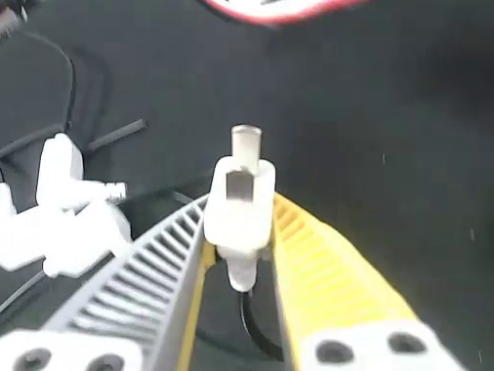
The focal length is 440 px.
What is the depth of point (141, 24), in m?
0.417
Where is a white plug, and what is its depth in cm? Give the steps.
Location: (238, 209)
Opposite edges: (207, 204), (272, 211)
Span in pixels = √((272 − 207)² + (211 − 204)²) = 65 px
Actual span ≈ 1.7 cm
Distance from the camera = focal length × actual span ÷ span in pixels = 440 × 1.7 ÷ 65 = 11.5 cm
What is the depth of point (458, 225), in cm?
27.0
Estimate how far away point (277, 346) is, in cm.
25.5
